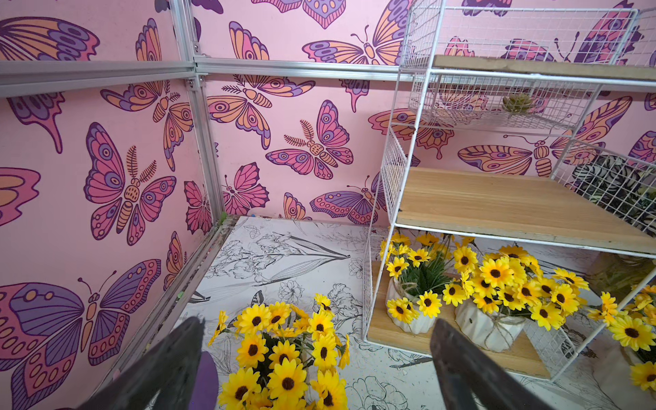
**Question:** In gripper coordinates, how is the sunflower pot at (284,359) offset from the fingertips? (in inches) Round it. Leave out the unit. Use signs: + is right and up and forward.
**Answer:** (-1, -7, 4)

